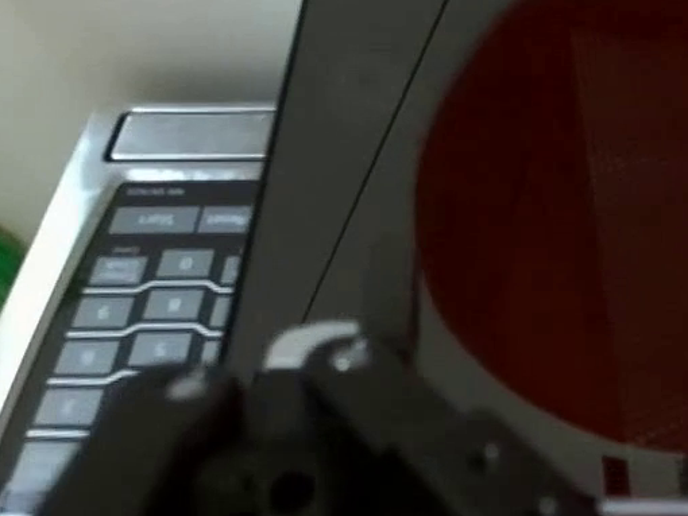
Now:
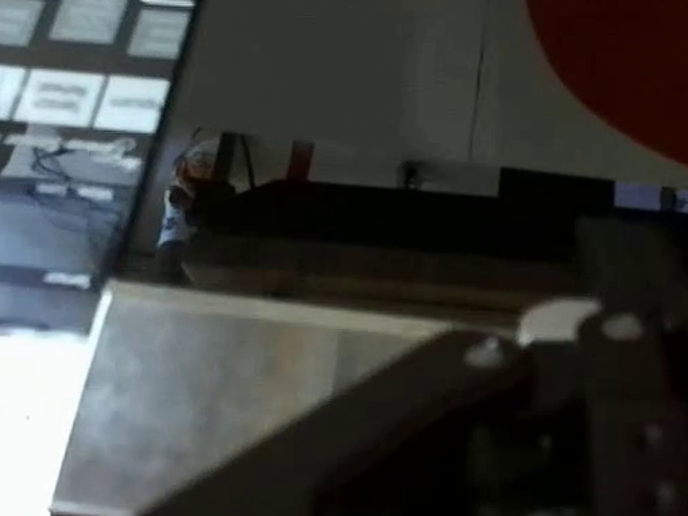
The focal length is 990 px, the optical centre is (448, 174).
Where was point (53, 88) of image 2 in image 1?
out of view
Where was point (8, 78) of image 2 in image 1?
out of view
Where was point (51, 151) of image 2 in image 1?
out of view
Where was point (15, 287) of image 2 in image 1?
out of view
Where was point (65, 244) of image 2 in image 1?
out of view
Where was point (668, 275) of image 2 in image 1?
on the gripper
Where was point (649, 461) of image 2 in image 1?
on the gripper
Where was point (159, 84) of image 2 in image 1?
out of view
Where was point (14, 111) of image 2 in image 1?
out of view
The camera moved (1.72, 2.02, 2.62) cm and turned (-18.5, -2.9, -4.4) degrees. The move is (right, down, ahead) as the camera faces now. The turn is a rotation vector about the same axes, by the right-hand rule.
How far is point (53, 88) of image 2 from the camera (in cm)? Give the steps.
In image 1: out of view, so can't triangulate
Depth ≈ 23.5 cm
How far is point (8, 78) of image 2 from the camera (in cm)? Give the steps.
In image 1: out of view, so can't triangulate
Depth ≈ 23.7 cm
